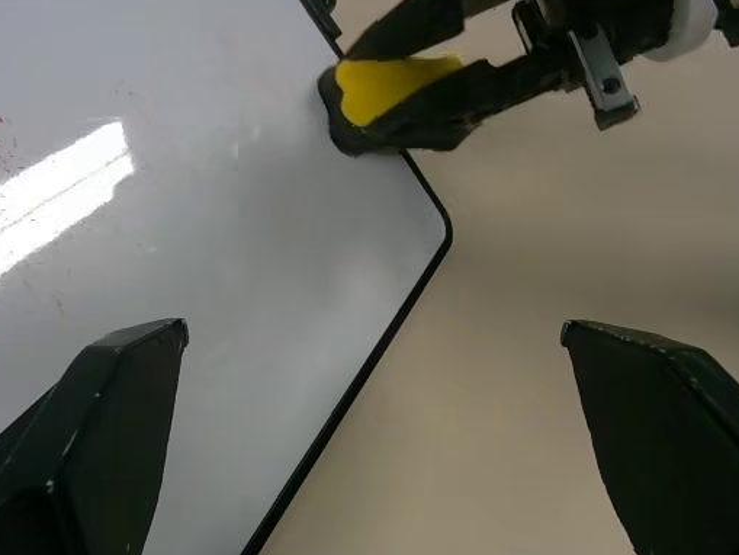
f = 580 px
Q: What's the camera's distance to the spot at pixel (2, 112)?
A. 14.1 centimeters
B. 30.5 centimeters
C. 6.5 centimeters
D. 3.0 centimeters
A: A
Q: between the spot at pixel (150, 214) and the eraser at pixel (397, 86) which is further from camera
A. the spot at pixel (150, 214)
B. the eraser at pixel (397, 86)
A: B
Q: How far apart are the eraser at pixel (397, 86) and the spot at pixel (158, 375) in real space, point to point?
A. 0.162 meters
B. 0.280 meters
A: A
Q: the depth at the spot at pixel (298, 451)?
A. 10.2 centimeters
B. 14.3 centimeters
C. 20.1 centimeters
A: C
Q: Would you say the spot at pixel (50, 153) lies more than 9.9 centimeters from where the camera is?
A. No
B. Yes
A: B
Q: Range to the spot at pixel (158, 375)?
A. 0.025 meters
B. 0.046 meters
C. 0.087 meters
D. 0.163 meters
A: C
